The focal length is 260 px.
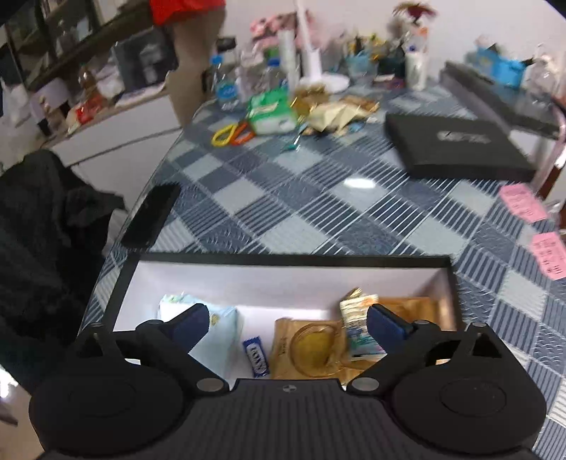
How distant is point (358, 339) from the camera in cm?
21.0

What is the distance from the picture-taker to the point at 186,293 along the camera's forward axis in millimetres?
299

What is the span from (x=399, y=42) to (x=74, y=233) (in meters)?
1.158

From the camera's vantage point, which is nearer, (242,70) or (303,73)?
(242,70)

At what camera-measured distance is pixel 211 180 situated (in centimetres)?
52.1

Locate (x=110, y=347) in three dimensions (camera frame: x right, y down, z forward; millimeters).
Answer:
(-59, 34, 67)

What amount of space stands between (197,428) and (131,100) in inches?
43.48

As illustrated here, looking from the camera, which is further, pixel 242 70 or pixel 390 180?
pixel 242 70

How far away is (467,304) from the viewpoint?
28.9 cm

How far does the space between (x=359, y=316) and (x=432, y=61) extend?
1266mm

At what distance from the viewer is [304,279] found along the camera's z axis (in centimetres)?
25.7

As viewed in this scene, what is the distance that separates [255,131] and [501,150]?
1.907 ft

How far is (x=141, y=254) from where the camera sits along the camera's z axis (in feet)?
0.879

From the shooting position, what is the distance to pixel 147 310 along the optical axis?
27.5 cm

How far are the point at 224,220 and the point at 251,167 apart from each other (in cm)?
14.6

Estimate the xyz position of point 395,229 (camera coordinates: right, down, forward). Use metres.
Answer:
(0.163, -0.022, 0.383)

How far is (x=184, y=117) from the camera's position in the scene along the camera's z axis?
85.4 centimetres

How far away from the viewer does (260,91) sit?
0.680m

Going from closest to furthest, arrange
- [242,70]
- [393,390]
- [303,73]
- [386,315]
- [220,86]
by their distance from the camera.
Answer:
1. [393,390]
2. [386,315]
3. [242,70]
4. [220,86]
5. [303,73]

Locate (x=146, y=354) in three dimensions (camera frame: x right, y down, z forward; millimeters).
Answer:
(-48, 37, 74)

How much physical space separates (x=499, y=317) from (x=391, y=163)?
0.349 meters

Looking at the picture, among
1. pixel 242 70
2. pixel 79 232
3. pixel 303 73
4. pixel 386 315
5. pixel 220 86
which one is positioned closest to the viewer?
pixel 386 315

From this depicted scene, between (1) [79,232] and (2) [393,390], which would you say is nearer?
(2) [393,390]
